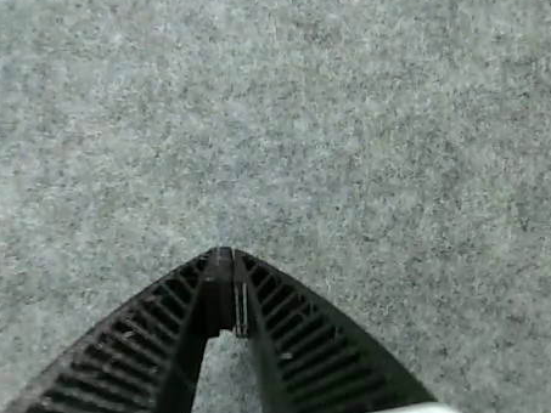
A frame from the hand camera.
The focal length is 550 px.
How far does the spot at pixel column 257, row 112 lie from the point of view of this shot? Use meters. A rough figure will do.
Around 0.14 m.

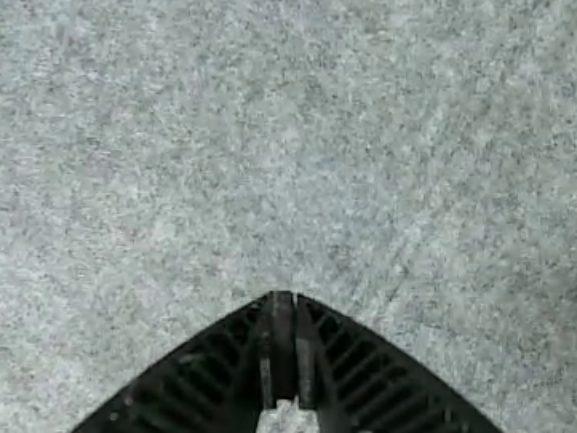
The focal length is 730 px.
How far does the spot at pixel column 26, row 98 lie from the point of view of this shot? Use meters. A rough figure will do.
Around 0.25 m.

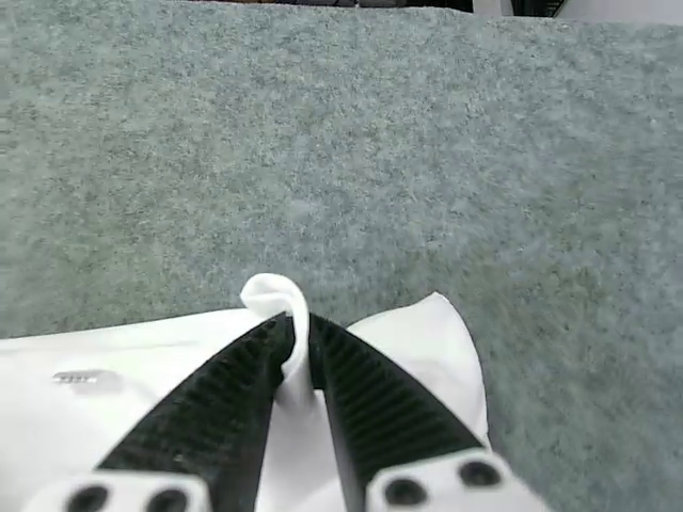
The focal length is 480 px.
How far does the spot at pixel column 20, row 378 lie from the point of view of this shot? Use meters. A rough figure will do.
Around 0.18 m.

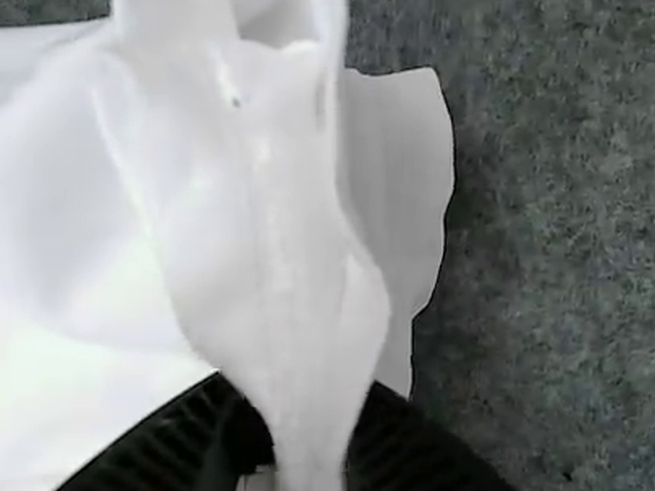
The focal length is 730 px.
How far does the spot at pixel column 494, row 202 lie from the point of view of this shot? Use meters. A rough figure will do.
Around 0.20 m.

